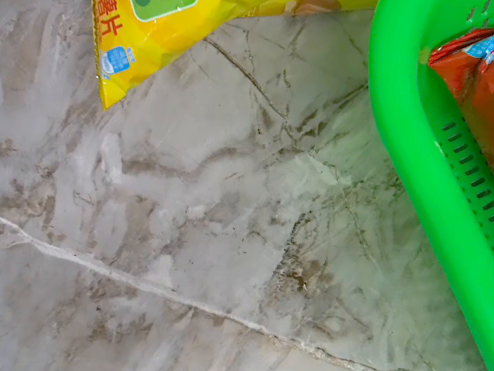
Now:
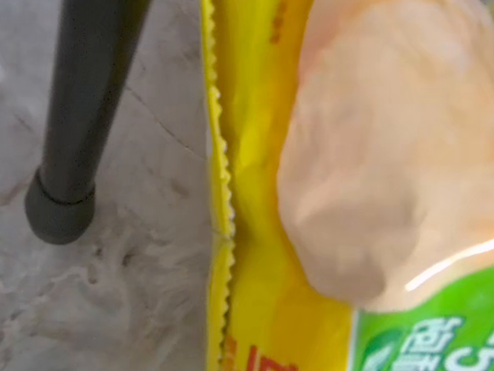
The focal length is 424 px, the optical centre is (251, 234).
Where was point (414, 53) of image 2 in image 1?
out of view
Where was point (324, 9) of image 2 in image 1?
out of view
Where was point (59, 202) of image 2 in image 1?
out of view
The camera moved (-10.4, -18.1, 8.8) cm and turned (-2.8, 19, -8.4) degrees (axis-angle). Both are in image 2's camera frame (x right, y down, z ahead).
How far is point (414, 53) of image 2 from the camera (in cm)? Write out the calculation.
Same point in image 1: out of view, so can't triangulate
Estimated depth ≈ 6.9 cm
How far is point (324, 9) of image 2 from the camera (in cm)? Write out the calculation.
Same point in image 1: out of view, so can't triangulate
Estimated depth ≈ 6.9 cm
